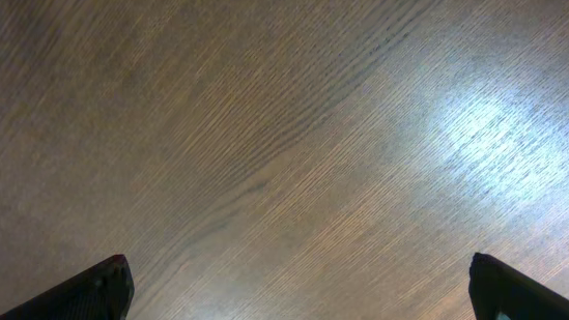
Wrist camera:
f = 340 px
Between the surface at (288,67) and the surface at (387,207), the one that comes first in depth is the surface at (288,67).
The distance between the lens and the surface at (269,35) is 240mm.
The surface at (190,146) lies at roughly 269mm from the camera.
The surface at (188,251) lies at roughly 305mm from the camera.
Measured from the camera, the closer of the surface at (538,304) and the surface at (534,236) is the surface at (538,304).
